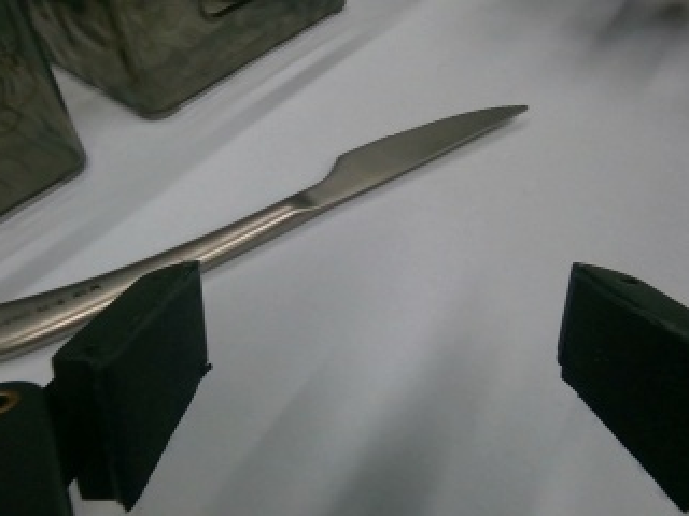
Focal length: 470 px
| the spot at pixel (481, 115)/the handle at (48, 312) closer to camera | handle at (48, 312) |
| d_depth(the spot at pixel (530, 61), the spot at pixel (265, 478)) (mm) | 139 |
| the spot at pixel (87, 465) distance from viewpoint (mm) | 66 |
